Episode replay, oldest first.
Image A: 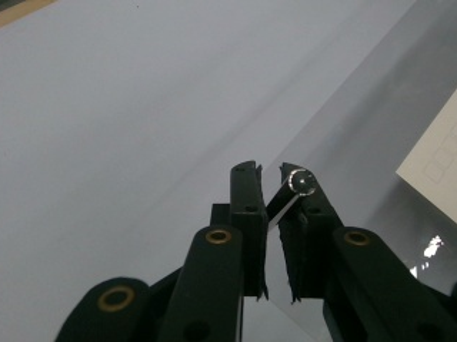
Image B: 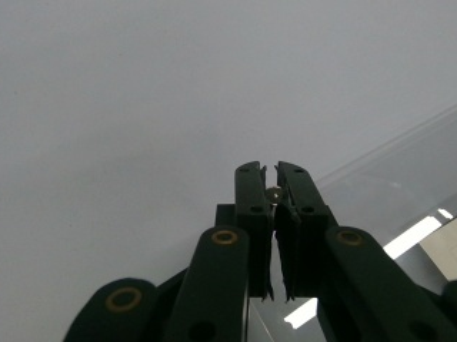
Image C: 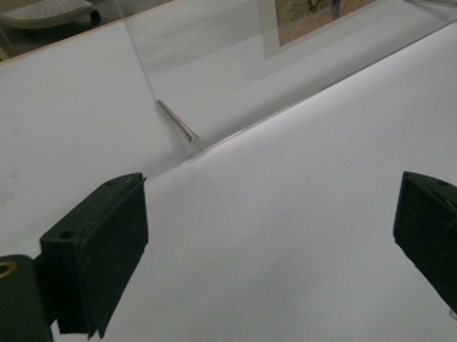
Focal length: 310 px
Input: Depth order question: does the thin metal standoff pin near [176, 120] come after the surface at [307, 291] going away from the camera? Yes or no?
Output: yes
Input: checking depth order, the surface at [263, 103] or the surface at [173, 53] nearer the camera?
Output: the surface at [263, 103]
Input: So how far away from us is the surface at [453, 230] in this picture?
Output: approximately 7.2cm
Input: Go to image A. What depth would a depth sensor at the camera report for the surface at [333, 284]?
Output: approximately 7.1cm
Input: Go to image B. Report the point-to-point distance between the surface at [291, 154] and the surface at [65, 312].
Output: approximately 12.5cm
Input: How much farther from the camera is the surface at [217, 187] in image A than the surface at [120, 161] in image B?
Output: 5.5cm
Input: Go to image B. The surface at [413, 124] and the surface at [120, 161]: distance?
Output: approximately 16.2cm
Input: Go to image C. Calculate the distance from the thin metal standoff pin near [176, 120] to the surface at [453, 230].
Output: approximately 20.3cm
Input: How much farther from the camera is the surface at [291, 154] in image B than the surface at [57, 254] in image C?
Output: 9.7cm
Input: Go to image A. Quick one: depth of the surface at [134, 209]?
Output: approximately 19.9cm
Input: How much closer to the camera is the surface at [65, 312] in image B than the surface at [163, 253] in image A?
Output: 5.8cm
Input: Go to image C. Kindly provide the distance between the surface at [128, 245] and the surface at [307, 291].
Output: approximately 10.8cm
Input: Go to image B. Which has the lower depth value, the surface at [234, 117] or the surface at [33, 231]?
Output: the surface at [33, 231]
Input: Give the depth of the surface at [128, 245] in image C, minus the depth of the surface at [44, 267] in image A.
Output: -9.8cm
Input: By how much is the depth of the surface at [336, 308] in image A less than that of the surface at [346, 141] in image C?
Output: 14.9cm
